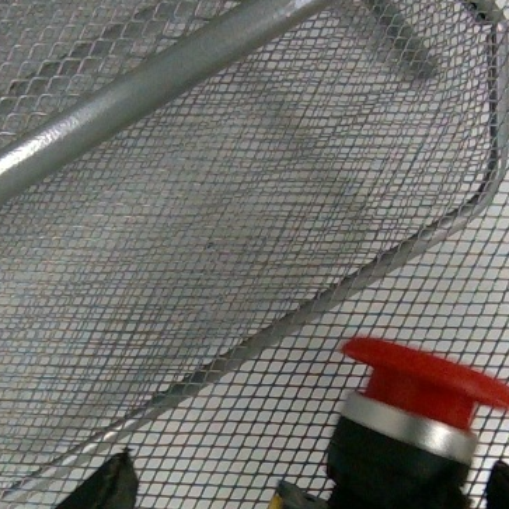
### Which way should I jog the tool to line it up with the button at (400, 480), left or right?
Right

